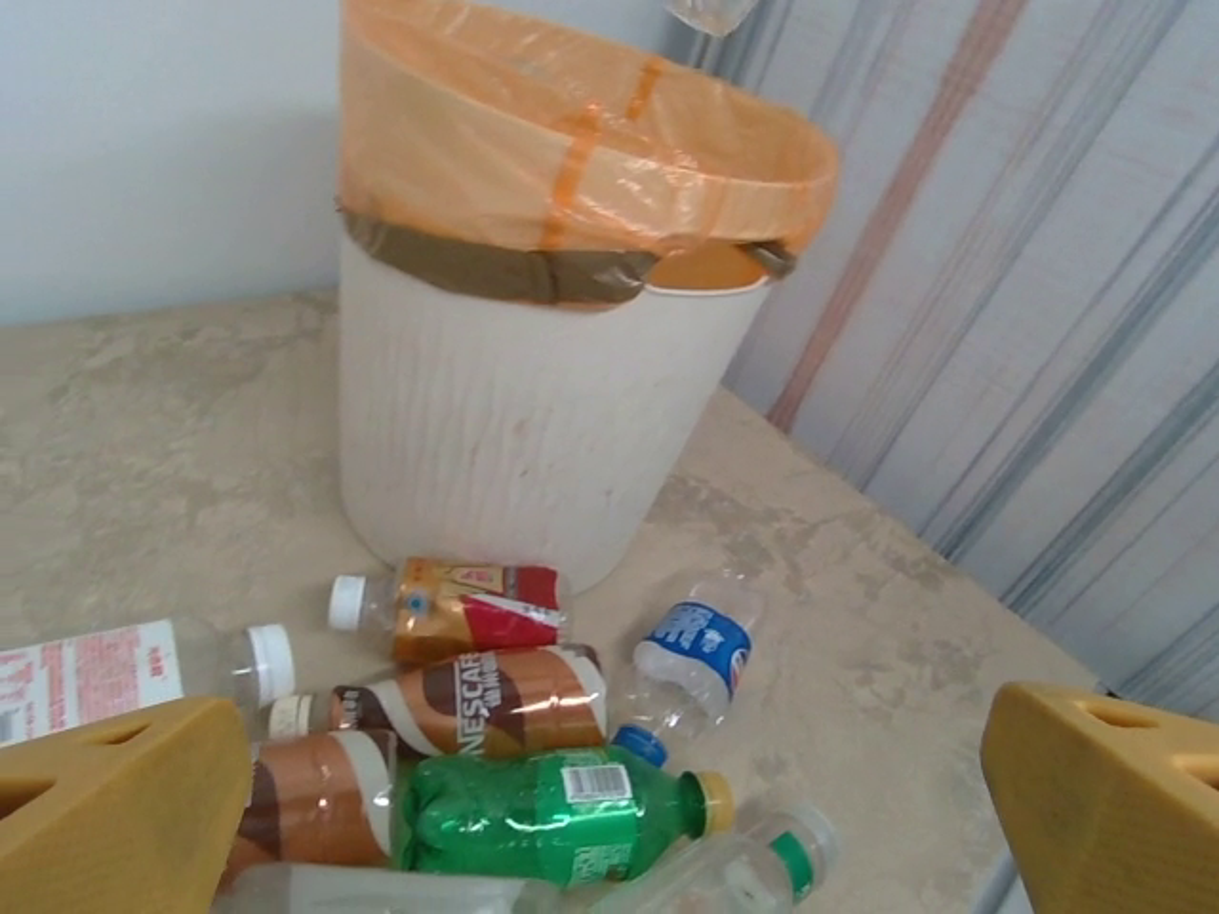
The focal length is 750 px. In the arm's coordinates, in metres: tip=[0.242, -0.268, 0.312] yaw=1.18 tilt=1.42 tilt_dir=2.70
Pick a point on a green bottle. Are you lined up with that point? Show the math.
Green bottle: pixel (574, 817)
Where the gripper would land if lowered vertically: below the picture
Offset right in the picture ~ 0.056 m
Offset up in the picture ~ 0.117 m
Picture right, in the arm's axes = (cos(yaw), sin(yaw)) = (cos(1.18), sin(1.18)) = (0.381, 0.925)
Picture up, in the arm's axes = (-sin(yaw), cos(yaw)) = (-0.925, 0.381)
Move = offset right * picture right + offset up * picture up = 0.056 * (0.381, 0.925) + 0.117 * (-0.925, 0.381) = (-0.087, 0.096) m
Goal = tip + move = (0.242, -0.268) + (-0.087, 0.096) = (0.155, -0.172) m
Length of the move = sqrt((-0.087)**2 + 0.096**2) = 0.130 m
Lined up (within 0.02 m)? 0.130 >= 0.02, so no
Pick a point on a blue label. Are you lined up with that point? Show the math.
Blue label: pixel (696, 633)
Where the gripper would land if lowered vertically: below the picture
Offset right in the picture ~ 0.130 m
Offset up in the picture ~ 0.251 m
Picture right, in the arm's axes = (cos(yaw), sin(yaw)) = (cos(1.18), sin(1.18)) = (0.381, 0.925)
Picture up, in the arm's axes = (-sin(yaw), cos(yaw)) = (-0.925, 0.381)
Move = offset right * picture right + offset up * picture up = 0.130 * (0.381, 0.925) + 0.251 * (-0.925, 0.381) = (-0.183, 0.216) m
Goal = tip + move = (0.242, -0.268) + (-0.183, 0.216) = (0.059, -0.052) m
Length of the move = sqrt((-0.183)**2 + 0.216**2) = 0.283 m
Lined up (within 0.02 m)? 0.283 >= 0.02, so no
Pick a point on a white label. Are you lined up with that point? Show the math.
White label: pixel (602, 781)
Where the gripper would land if lowered vertically: below the picture
Offset right in the picture ~ 0.068 m
Offset up in the picture ~ 0.135 m
Picture right, in the arm's axes = (cos(yaw), sin(yaw)) = (cos(1.18), sin(1.18)) = (0.381, 0.925)
Picture up, in the arm's axes = (-sin(yaw), cos(yaw)) = (-0.925, 0.381)
Move = offset right * picture right + offset up * picture up = 0.068 * (0.381, 0.925) + 0.135 * (-0.925, 0.381) = (-0.099, 0.114) m
Goal = tip + move = (0.242, -0.268) + (-0.099, 0.114) = (0.143, -0.154) m
Length of the move = sqrt((-0.099)**2 + 0.114**2) = 0.151 m
Lined up (within 0.02 m)? 0.151 >= 0.02, so no
